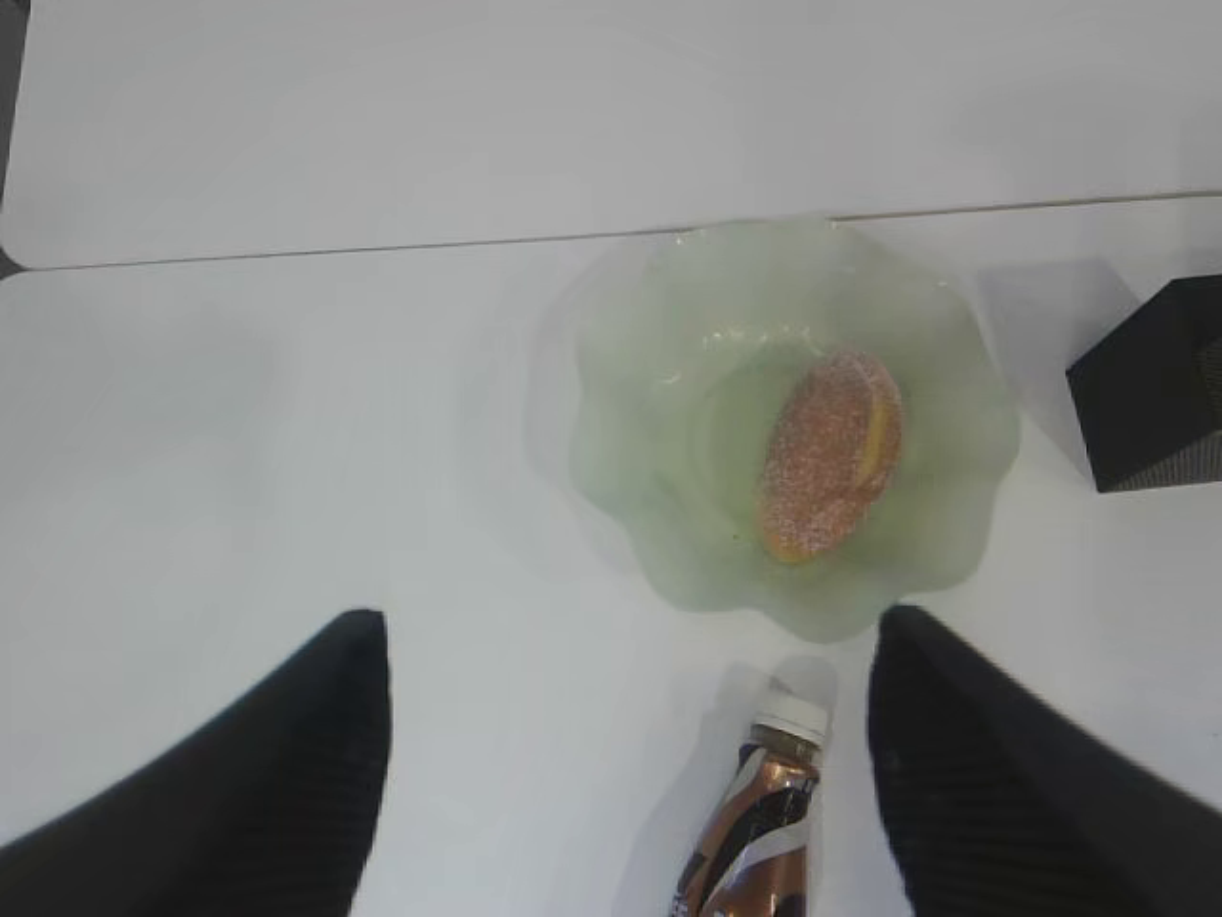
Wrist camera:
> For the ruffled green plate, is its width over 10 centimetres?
yes
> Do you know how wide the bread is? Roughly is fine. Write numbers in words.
six centimetres
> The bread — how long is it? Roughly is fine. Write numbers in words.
eleven centimetres
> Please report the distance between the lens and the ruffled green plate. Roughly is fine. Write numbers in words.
fifty-two centimetres
